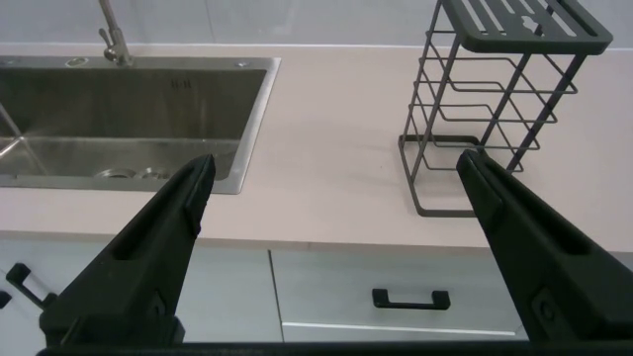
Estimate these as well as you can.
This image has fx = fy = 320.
Is the spot at (414, 41) less than 21 inches away from where the picture was taken? Return a boolean. false
The spot at (57, 24) or the rack seen at (524, 42): which one is farther away from the camera? the spot at (57, 24)
Is the spot at (292, 195) farther from the camera than the spot at (383, 36)? Return a boolean. false
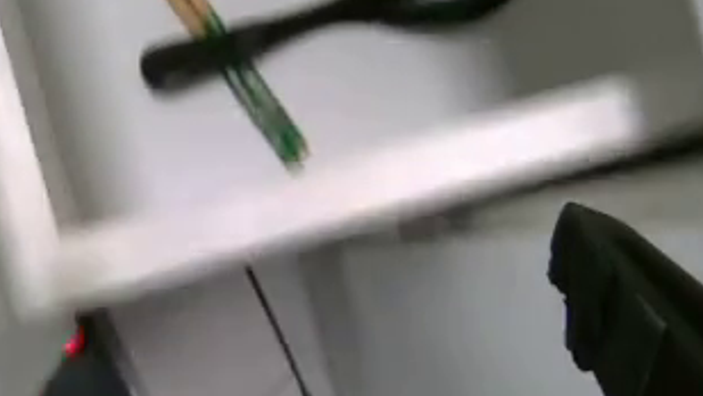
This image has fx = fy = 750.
Is the spot at (174, 196) less than 20 inches away from where the picture was taken? Return a boolean. true
The spoon seen at (374, 3) or the spot at (251, 212): which one is farther away from the camera? the spoon seen at (374, 3)
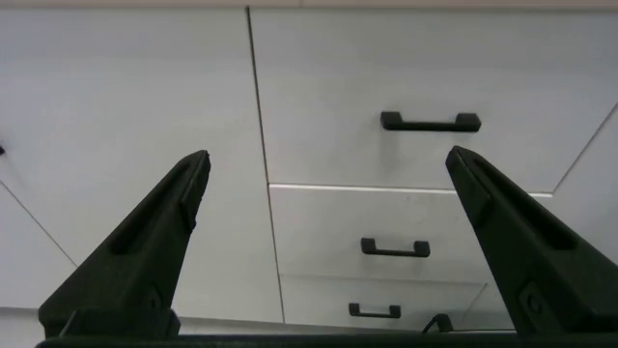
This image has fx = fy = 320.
Is the spot at (577, 274) less than 5.2 inches away from where the picture was taken? Return a boolean. true
The spot at (450, 102) or the spot at (525, 268): which one is farther away from the camera? the spot at (450, 102)
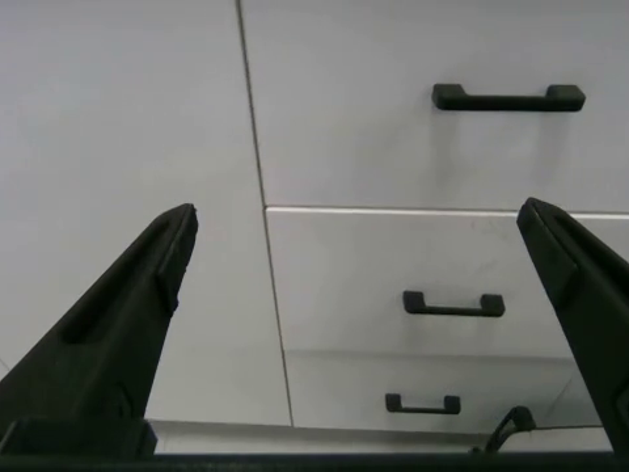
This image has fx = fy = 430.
Is the white drawer fronts seen at (450, 123) less than 10 inches away from where the picture was taken? Return a boolean. false
